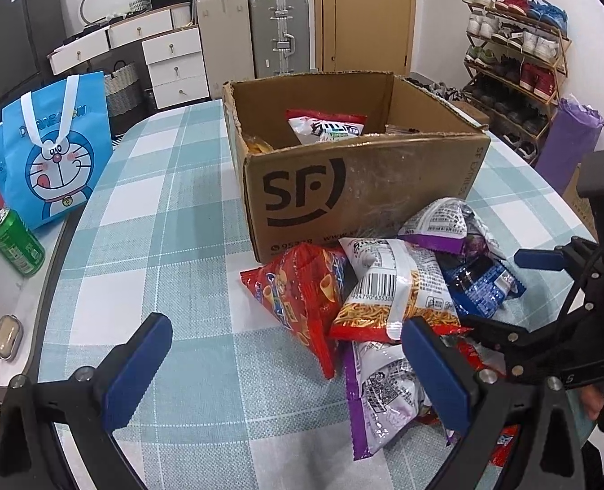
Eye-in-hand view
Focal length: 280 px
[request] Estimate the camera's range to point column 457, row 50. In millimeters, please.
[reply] It's about 1753 millimeters away.
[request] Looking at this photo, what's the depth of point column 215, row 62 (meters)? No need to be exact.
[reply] Its depth is about 1.62 meters.
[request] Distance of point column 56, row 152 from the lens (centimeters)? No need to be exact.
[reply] It's 38 centimeters away.
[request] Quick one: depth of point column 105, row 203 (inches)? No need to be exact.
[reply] 13 inches, roughly.
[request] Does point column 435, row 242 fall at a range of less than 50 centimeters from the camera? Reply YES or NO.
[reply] YES.
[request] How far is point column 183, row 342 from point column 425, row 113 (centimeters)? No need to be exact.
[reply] That's roughly 37 centimeters.
